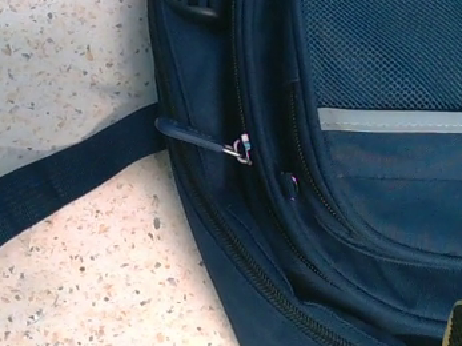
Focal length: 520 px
Which way should the loose strap @ (41, 200) be pushed to move it toward the nearest side edge of the photo, left or right? -> left
For someone looking through this camera's viewfinder, is the loose strap @ (41, 200) on their right or left? -> left
Where would the bag @ (421, 83) land, top or bottom, once the image is given a quarter-turn counterclockwise? -> top
